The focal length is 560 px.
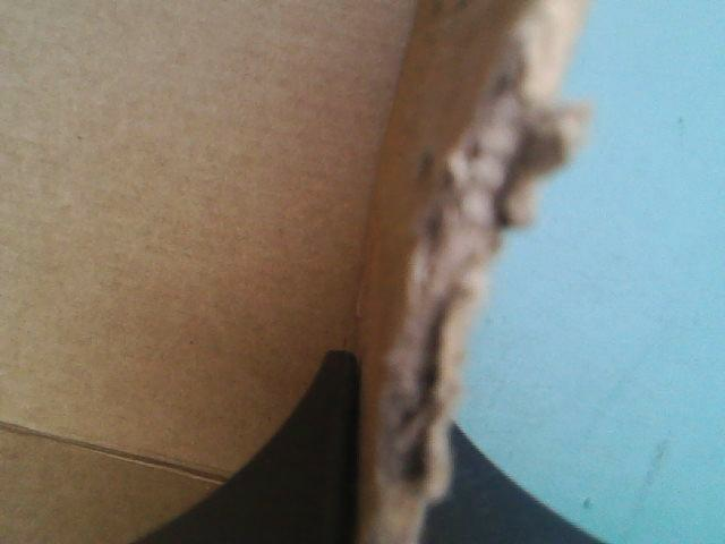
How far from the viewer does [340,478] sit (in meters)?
0.076

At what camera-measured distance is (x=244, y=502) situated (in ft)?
0.219

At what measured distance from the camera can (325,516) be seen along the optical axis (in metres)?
0.064

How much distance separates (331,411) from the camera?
3.60 inches

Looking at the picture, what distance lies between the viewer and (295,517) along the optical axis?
0.208 ft

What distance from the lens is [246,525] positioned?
61 millimetres

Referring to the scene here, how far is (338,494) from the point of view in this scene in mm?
72
